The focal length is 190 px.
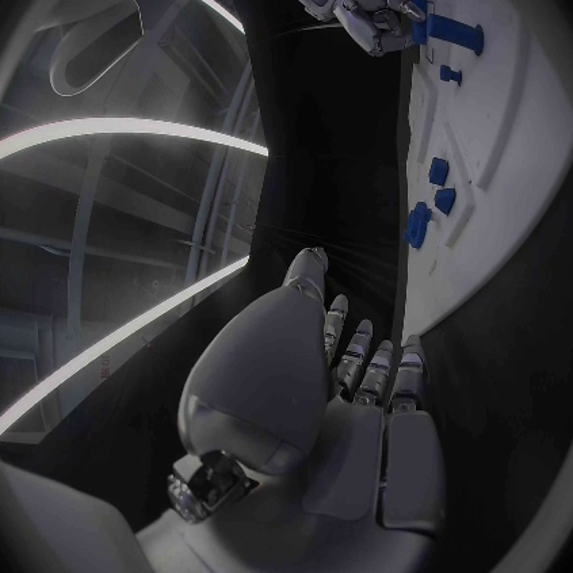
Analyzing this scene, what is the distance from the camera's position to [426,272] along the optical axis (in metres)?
0.185

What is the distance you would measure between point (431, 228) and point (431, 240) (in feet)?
0.041

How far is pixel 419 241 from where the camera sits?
8.07 inches

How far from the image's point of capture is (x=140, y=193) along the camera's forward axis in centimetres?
176.7

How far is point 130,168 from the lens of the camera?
4.997 feet

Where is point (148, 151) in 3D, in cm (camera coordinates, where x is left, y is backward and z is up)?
(168.8, -164.0, 130.9)

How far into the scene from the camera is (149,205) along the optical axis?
1962 mm

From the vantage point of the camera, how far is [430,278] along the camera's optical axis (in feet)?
0.561

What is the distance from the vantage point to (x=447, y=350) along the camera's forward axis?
0.117 m

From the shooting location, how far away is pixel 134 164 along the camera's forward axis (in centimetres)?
155.0

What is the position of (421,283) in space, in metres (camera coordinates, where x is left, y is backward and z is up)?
(-0.169, -0.195, 0.001)
